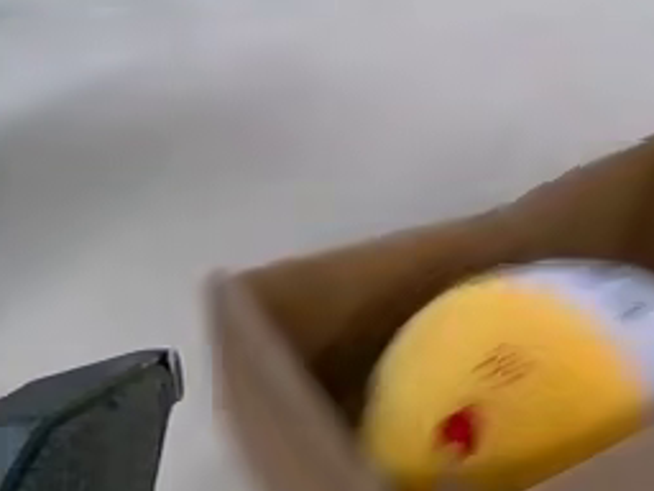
Operator: How much distance separates the camera from the spot at pixel (238, 351)? No need to be exact. Tell me briefly.
Robot: Depth: 0.24 m.
Operator: How far into the scene is the spot at pixel (218, 320), counting from the camera? No need to be exact. Answer in a sentence.
Robot: That's 0.25 m.
Operator: delta depth the spot at pixel (527, 203) vs the spot at pixel (509, 420)? No need to be exact. Answer in a sentence.
Robot: The gap is 0.06 m.
Operator: Quick one: depth of the spot at pixel (530, 213)? No need to be exact. Tell me briefly.
Robot: Depth: 0.27 m.
